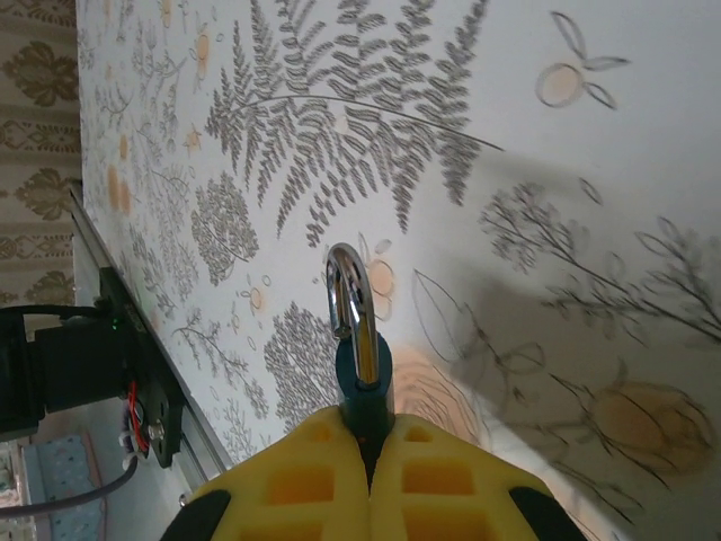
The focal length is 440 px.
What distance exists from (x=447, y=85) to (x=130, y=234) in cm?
31.9

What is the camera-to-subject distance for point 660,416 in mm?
77

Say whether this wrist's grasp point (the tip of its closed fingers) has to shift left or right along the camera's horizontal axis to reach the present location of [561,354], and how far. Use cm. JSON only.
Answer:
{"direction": "right", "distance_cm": 3.9}

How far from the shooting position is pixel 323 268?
15.0 centimetres

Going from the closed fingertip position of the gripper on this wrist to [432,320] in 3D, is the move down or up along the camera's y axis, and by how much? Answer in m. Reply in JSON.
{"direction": "up", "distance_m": 0.022}

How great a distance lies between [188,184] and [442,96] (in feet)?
0.572

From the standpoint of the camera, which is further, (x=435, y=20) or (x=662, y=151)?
(x=435, y=20)

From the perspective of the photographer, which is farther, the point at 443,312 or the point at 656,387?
the point at 443,312

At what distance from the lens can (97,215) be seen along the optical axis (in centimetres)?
43.7

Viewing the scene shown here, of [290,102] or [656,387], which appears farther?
[290,102]

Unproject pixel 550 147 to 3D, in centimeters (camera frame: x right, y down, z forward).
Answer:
(3.7, -2.4, 8.7)

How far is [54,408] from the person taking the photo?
1.017ft

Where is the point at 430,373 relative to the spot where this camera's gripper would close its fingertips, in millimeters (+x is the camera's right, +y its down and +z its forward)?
(17, -8, 24)

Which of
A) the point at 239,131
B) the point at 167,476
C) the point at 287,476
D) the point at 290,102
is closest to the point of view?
the point at 287,476

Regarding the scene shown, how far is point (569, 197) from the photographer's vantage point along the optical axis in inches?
3.34

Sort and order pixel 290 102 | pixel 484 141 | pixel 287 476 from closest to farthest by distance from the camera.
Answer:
pixel 287 476, pixel 484 141, pixel 290 102

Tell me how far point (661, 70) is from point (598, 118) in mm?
11

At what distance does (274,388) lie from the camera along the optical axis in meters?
0.186

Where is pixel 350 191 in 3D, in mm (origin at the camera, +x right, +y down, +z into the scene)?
(-4, -24, 134)

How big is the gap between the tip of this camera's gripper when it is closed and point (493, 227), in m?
0.053

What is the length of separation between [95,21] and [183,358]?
296 mm

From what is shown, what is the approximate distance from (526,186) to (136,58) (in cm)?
29.4

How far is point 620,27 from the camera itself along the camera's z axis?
75 mm

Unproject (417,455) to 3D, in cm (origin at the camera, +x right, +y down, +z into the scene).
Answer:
(0.9, 3.1, 7.2)

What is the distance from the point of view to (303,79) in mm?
148

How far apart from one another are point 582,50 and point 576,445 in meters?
0.077

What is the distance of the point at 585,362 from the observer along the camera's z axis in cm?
8.6
